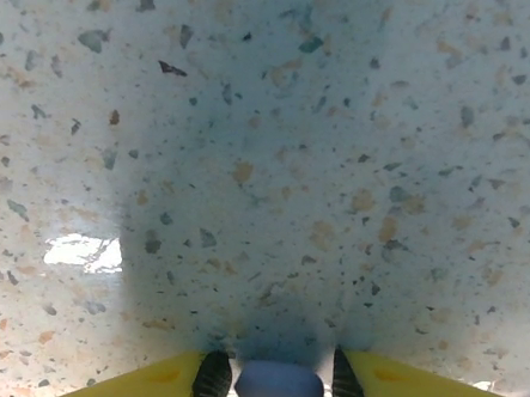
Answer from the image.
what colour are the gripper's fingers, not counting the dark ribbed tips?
bright yellow
Where does the point at (281,394) sit laterally compared with the fingertips in cm?
0.1 centimetres to the right
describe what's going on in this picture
a gripper is pointed at a mostly empty, shiny surface, with its two fingers showing along the bottom edge. something with a rounded top sits between the fingertips. there's a shadow across the middle and a bright reflection on the left.
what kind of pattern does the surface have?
it's speckled all over with little irregular chips, a bit like terrazzo.
